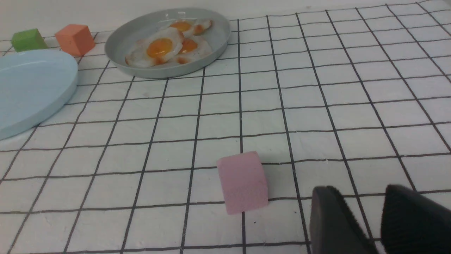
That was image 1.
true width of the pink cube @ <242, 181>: 35 mm
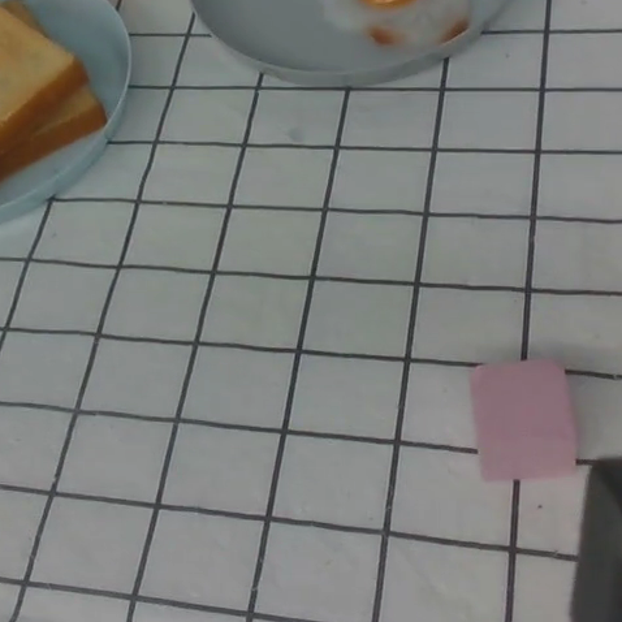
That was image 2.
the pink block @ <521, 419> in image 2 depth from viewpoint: 444 mm
